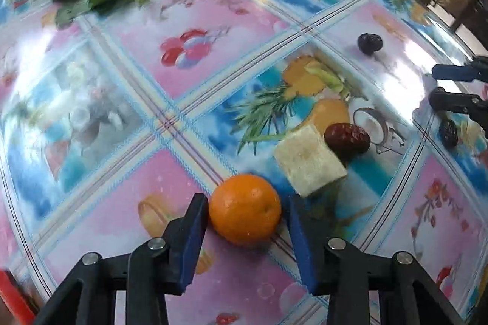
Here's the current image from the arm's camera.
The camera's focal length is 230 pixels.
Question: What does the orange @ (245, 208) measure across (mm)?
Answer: 35 mm or so.

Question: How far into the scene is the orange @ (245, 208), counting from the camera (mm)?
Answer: Looks like 98 mm.

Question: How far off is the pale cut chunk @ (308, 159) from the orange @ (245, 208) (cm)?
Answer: 5 cm

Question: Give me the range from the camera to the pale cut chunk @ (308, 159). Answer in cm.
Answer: I'd estimate 12 cm.

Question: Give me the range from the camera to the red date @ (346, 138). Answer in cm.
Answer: Estimated at 14 cm.

